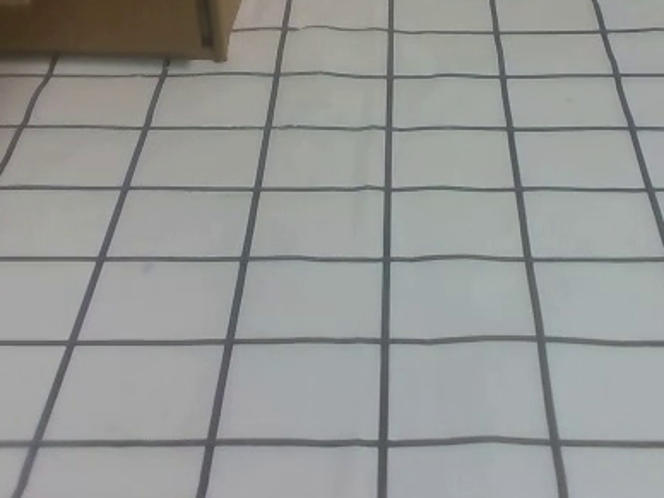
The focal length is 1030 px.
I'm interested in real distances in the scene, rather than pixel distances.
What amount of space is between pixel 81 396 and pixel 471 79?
0.22 m

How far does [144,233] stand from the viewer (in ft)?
1.20

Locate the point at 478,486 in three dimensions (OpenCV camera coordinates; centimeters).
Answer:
(3.9, 6.4, 27.6)

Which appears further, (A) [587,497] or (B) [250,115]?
(B) [250,115]

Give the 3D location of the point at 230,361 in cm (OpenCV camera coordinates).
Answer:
(-3.1, 3.4, 31.6)

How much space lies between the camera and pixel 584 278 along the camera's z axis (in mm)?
339

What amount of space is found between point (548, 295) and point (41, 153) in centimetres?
20.1

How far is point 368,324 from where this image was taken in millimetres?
326

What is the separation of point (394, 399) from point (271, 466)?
4.2 cm

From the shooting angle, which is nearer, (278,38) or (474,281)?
(474,281)

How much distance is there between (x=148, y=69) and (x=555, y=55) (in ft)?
0.58

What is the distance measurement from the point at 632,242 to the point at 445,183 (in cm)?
7.2

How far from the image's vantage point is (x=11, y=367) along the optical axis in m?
0.32

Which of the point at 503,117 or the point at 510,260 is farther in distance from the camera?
the point at 503,117

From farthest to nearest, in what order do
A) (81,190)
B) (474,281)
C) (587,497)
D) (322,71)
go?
(322,71)
(81,190)
(474,281)
(587,497)

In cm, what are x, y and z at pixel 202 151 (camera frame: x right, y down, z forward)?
(-4.9, -3.8, 40.3)

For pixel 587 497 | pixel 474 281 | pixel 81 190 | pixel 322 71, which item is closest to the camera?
pixel 587 497

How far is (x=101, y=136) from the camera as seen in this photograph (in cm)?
41.3

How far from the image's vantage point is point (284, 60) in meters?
0.45

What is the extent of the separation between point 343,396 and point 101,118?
0.588ft

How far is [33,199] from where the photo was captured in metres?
0.38

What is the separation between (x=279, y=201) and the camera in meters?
0.38

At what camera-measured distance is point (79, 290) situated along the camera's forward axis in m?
0.34
